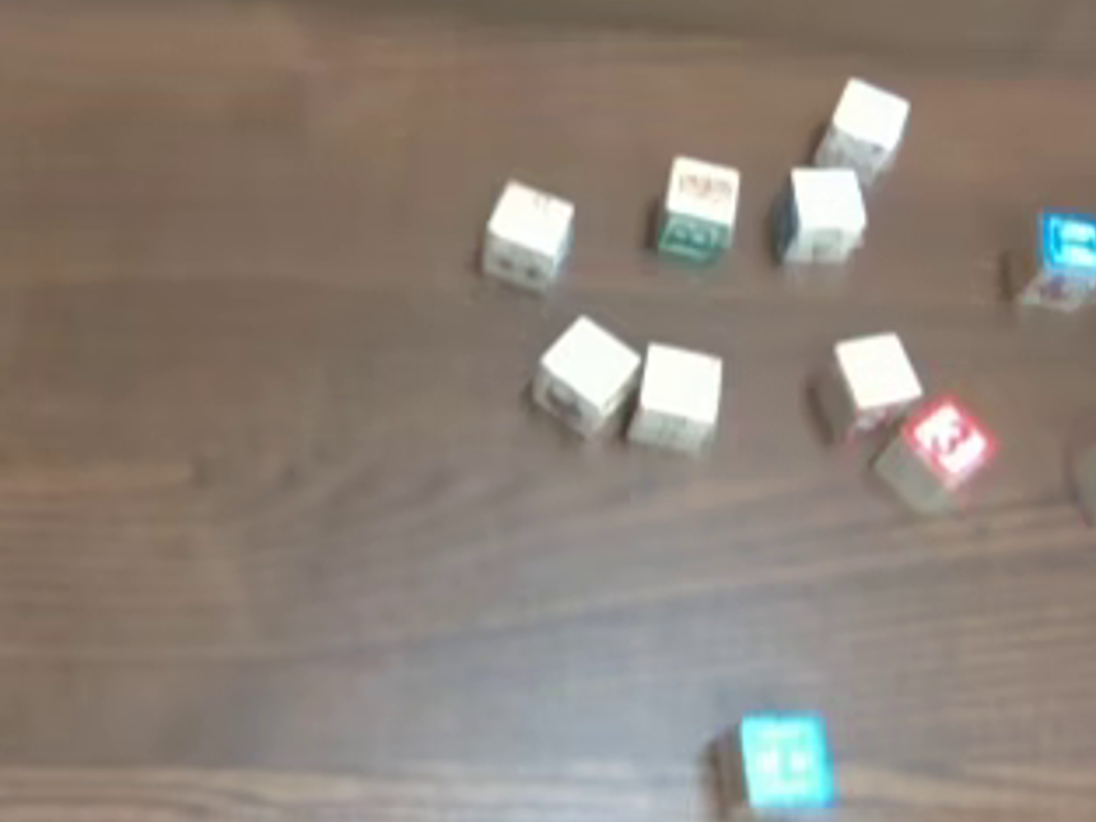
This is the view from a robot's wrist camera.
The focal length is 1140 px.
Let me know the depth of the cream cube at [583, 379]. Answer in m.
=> 0.455 m
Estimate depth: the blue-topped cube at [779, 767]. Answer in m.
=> 0.400 m
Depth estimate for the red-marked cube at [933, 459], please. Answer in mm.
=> 459 mm
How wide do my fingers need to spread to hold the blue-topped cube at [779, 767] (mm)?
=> 35 mm
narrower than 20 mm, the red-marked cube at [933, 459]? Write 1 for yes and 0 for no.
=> 0
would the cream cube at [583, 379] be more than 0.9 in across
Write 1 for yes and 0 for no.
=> 1
